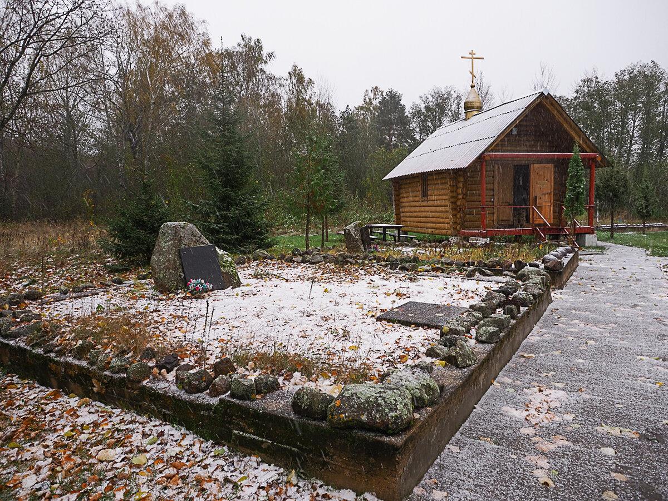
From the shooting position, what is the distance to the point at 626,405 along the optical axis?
3330mm

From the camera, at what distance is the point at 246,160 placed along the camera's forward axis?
11250 mm

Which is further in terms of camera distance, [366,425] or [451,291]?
[451,291]

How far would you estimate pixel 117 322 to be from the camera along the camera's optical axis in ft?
15.8

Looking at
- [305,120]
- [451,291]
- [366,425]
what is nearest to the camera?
[366,425]

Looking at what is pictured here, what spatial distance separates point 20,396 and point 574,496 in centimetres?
477

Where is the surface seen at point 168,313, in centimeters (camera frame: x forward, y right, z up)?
(560, -241, -92)

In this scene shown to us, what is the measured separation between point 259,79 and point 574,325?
26138mm

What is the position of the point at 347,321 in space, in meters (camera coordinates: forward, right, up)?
(5.10, 0.18, -0.94)

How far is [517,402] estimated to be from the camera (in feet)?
11.3

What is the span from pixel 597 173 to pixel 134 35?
26668 millimetres

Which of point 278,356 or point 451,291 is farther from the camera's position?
point 451,291

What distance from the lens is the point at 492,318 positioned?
4.22 metres

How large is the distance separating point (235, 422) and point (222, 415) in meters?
0.12

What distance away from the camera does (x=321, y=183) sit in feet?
41.4

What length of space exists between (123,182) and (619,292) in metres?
20.4

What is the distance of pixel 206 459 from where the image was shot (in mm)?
2670

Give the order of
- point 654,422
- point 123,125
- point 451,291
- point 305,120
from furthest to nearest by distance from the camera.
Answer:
point 305,120 > point 123,125 > point 451,291 > point 654,422

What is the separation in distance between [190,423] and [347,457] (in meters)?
1.35

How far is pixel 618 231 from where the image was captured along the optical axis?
66.7 ft

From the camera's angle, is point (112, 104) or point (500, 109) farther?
point (112, 104)

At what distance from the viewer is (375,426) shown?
224 cm

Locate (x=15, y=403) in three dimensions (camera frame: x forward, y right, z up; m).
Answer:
(3.64, -3.02, -1.45)
